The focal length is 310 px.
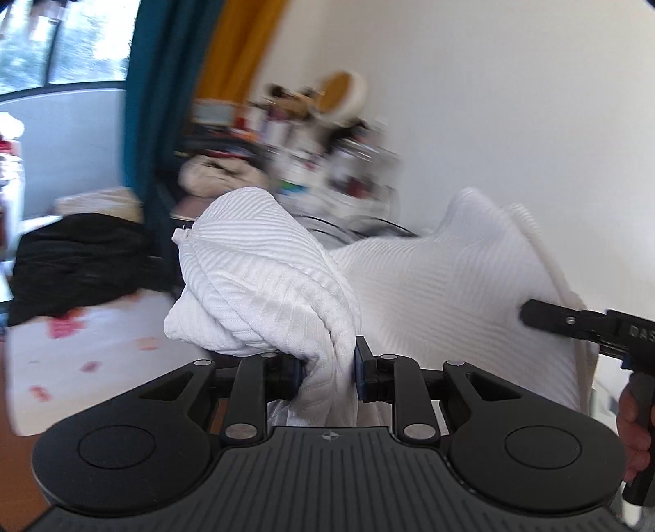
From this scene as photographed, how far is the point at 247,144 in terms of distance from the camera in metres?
0.97

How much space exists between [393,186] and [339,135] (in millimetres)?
236

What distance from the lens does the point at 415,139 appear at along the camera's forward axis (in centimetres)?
85.7

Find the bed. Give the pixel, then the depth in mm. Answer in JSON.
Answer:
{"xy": [82, 360], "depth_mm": 449}

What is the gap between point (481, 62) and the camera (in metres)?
0.66

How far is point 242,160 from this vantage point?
0.88 meters

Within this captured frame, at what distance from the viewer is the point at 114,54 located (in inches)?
54.24

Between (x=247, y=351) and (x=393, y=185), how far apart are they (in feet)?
2.95

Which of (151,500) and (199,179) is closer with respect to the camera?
(151,500)

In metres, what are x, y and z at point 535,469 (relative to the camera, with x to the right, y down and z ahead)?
(0.042, 0.041, 0.041)

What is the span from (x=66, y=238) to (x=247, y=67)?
89.4cm

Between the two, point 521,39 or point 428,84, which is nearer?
point 521,39

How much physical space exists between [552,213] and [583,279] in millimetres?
181

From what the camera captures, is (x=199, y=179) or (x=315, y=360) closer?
(x=315, y=360)

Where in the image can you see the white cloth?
(430, 278)

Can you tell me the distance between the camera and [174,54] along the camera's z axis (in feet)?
2.42

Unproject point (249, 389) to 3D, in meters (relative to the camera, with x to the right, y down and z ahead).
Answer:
(-0.021, 0.034, 0.077)

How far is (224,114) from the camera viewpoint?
1009 millimetres

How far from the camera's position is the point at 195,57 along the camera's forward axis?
0.78 meters
